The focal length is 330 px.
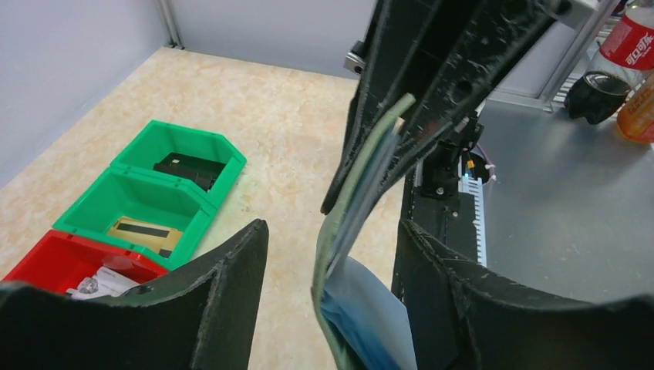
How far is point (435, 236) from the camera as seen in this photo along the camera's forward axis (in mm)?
567

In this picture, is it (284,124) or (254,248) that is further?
(284,124)

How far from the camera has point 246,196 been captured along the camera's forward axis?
60.4 centimetres

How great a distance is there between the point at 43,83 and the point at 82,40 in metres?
0.129

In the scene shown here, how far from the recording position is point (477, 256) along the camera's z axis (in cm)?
54.4

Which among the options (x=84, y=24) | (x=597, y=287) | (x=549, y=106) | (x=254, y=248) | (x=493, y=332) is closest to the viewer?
(x=493, y=332)

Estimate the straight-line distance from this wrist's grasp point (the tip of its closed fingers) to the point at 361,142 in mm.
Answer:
40

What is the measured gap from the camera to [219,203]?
55.3 cm

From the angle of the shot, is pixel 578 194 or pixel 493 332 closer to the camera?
pixel 493 332

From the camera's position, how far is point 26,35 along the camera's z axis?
59.3cm

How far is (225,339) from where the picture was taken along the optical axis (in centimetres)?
9.1

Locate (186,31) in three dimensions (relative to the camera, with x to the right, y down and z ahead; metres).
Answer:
(-0.419, -0.438, 0.946)

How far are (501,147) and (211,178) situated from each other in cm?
59.9

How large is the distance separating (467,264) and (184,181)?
0.500 metres

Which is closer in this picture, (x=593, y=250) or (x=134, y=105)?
(x=593, y=250)

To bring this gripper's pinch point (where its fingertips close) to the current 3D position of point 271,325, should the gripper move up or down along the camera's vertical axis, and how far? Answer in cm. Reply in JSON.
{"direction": "down", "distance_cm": 17.8}

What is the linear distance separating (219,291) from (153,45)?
1018 mm

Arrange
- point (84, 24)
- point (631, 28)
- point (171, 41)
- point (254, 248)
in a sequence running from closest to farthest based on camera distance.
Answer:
point (254, 248) → point (631, 28) → point (84, 24) → point (171, 41)

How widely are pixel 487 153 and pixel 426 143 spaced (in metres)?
0.625

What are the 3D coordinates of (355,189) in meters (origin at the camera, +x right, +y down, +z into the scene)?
(0.009, 0.002, 0.122)

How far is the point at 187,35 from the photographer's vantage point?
95.2 centimetres

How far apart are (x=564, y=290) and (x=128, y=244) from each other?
646 millimetres

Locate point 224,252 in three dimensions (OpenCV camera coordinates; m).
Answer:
(-0.033, 0.021, 0.103)

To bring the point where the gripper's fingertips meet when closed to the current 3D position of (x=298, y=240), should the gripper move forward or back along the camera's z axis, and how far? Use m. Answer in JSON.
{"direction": "forward", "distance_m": 0.404}

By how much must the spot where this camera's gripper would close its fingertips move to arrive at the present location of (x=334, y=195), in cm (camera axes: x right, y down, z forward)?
(0.1, -1.4, 0.7)

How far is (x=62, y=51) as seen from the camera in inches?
25.97

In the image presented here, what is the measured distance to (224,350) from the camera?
0.296 feet
